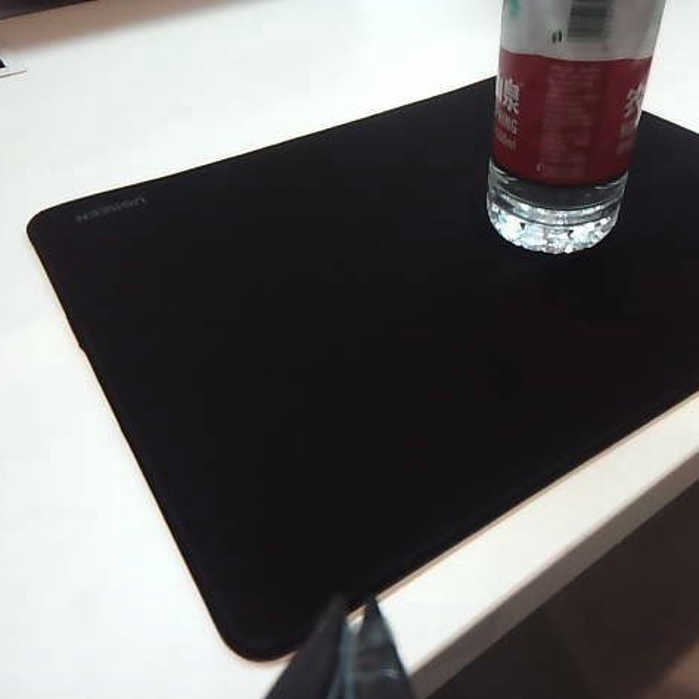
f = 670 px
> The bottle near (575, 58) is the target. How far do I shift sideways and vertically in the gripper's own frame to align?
Go 7 centimetres right and 5 centimetres up.
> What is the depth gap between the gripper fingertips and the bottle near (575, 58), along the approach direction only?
The bottle near (575, 58): 21 centimetres.
